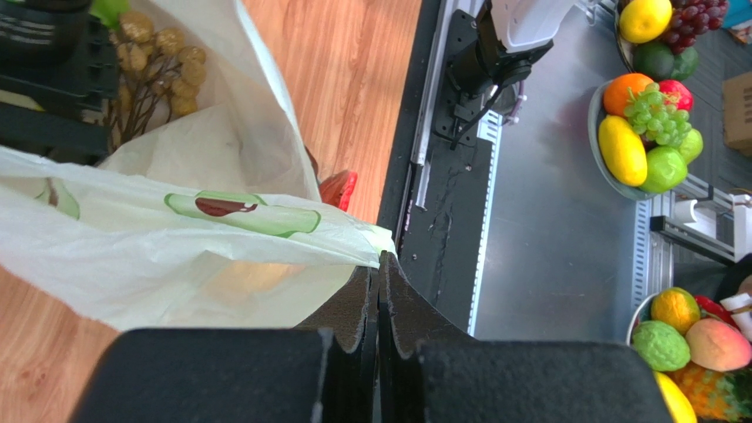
1. how long the smooth glossy yellow fruit at (620, 143) is? Roughly is fine. Reply in plain English.
My estimate is 122 millimetres.
2. Depth to the brown box at (732, 100), please. Roughly is fine. Reply in plain English.
Somewhere near 2535 millimetres.
